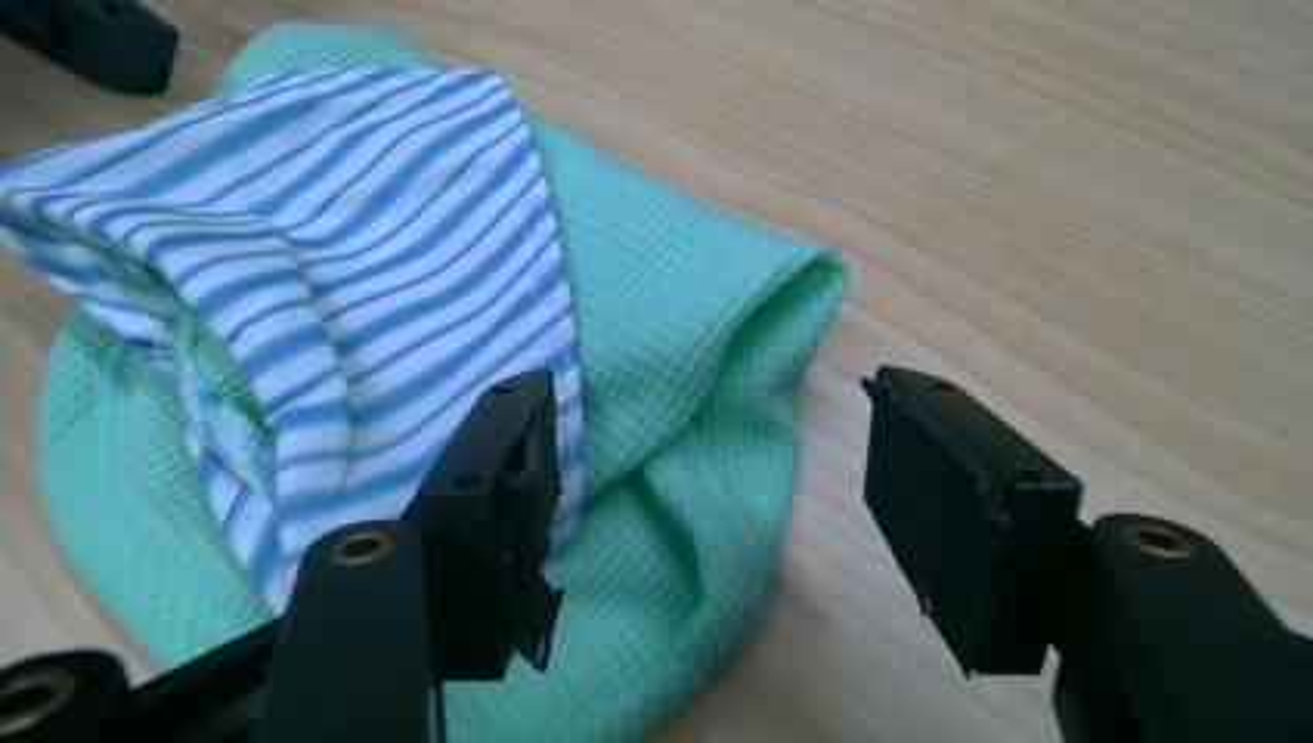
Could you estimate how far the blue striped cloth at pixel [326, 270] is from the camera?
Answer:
Approximately 14 centimeters.
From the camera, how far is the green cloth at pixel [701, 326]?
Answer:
Approximately 12 centimeters.
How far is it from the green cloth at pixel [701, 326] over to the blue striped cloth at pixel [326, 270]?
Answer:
Approximately 8 centimeters.
